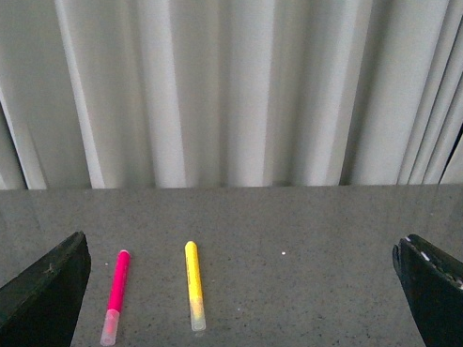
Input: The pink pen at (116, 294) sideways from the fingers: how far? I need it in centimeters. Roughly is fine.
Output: Left 11 cm
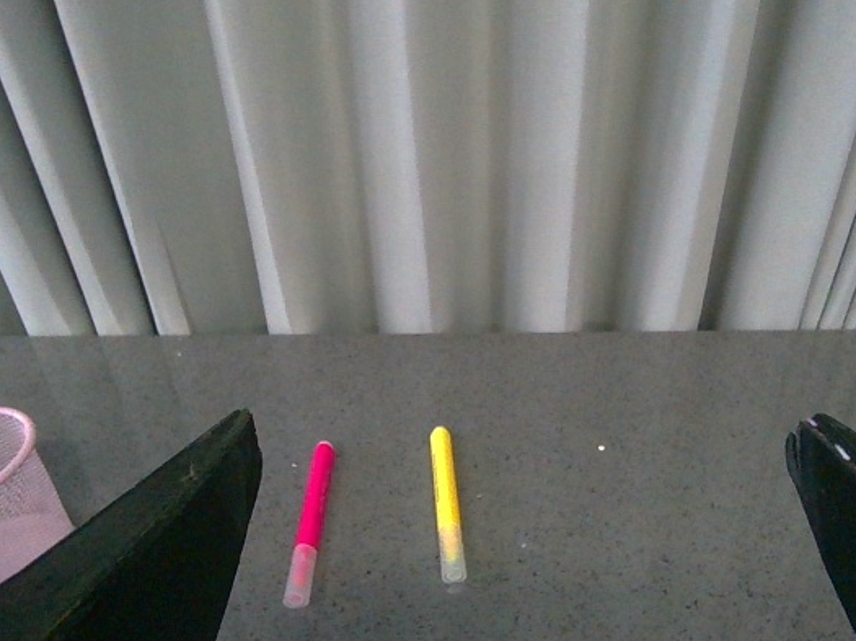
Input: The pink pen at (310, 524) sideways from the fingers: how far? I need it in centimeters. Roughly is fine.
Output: Left 11 cm
